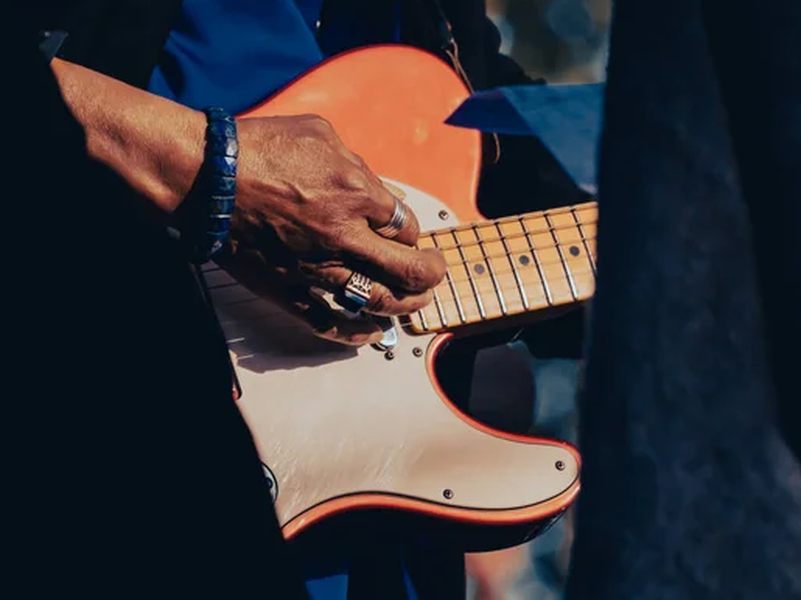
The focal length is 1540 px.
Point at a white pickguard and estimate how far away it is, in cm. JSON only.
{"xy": [369, 414], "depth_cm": 88.8}
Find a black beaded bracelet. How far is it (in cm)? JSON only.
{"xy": [212, 190], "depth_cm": 80.3}
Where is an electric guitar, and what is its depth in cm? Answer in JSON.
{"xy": [394, 381], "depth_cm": 90.0}
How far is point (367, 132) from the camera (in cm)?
95.9
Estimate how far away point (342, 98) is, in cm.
95.8
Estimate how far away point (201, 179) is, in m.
0.803
